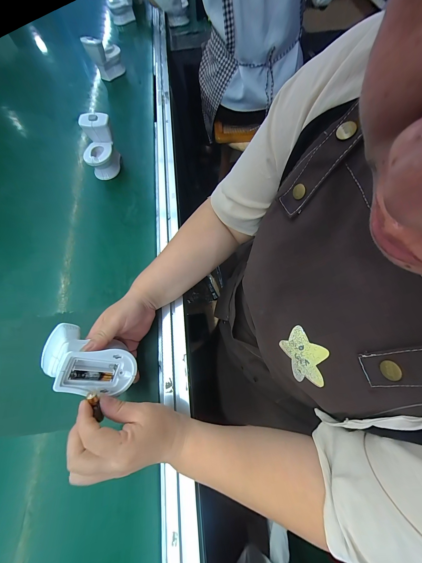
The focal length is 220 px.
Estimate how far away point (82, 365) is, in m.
0.264
